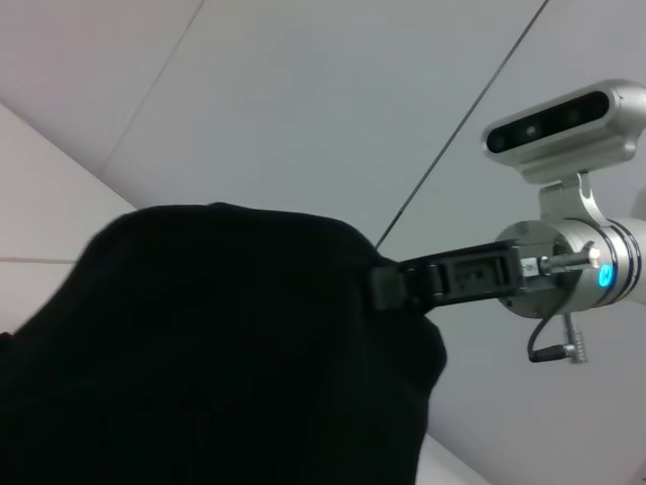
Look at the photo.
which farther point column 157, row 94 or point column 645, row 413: point column 157, row 94
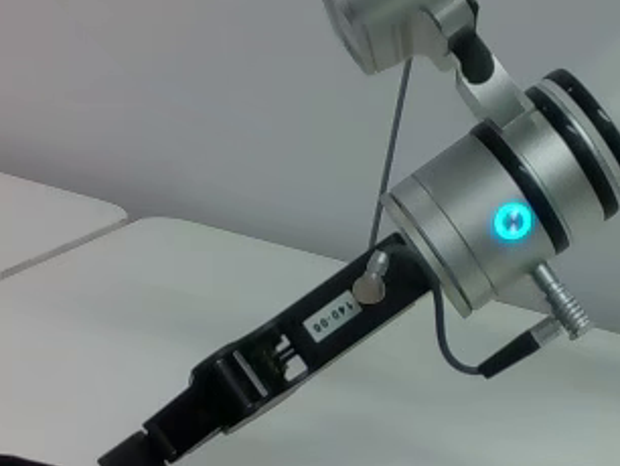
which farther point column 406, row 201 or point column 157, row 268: point column 157, row 268
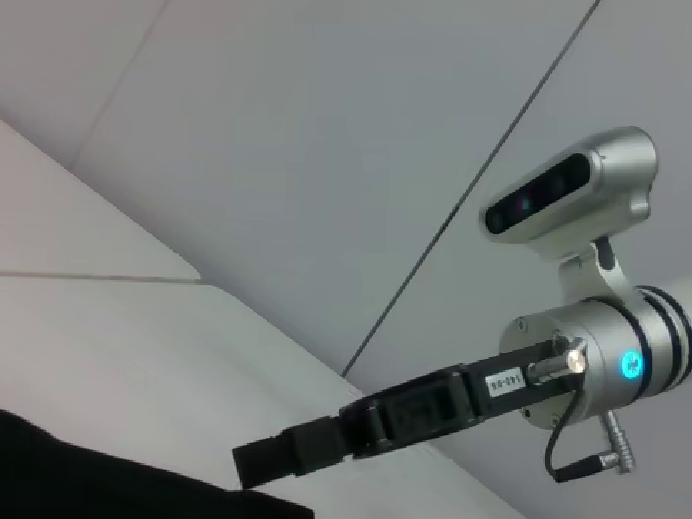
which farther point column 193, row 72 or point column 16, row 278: point column 193, row 72
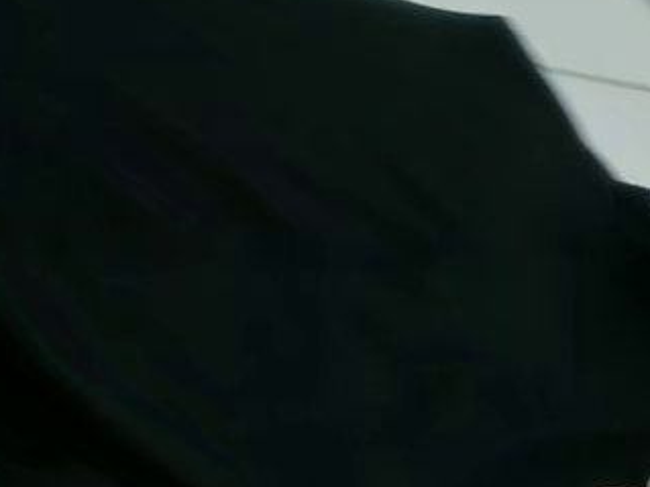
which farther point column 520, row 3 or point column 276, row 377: point column 520, row 3
